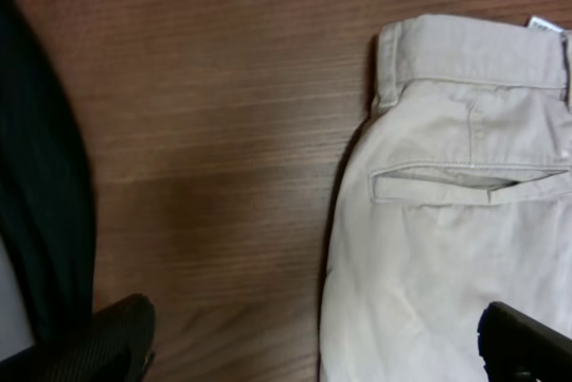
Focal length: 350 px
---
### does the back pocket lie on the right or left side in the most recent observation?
Right

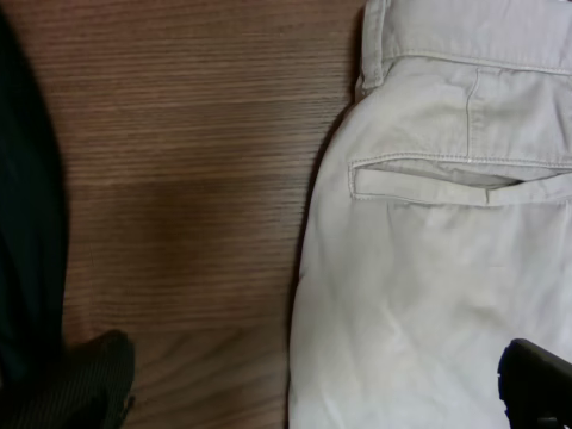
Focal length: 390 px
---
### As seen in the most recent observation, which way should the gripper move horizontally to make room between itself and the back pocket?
Left

